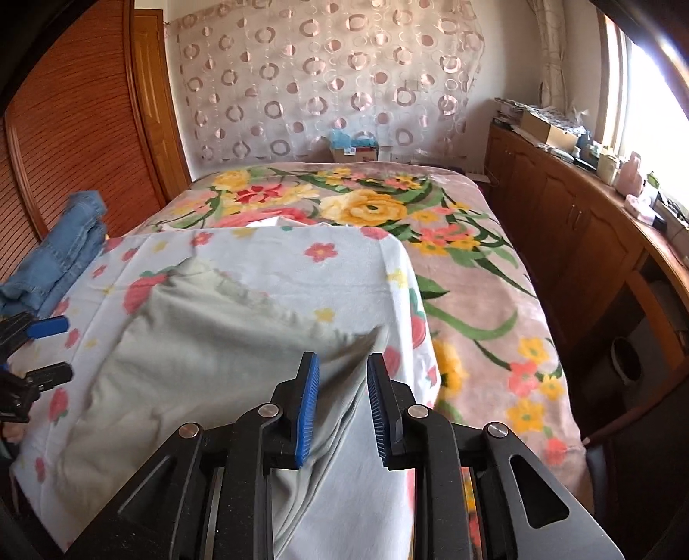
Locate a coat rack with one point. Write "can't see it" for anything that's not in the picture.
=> can't see it
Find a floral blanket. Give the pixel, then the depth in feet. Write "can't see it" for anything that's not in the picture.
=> <452, 259>, 2 feet
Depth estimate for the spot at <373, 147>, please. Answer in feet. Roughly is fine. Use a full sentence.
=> The camera sees the spot at <373, 147> at a depth of 5 feet.
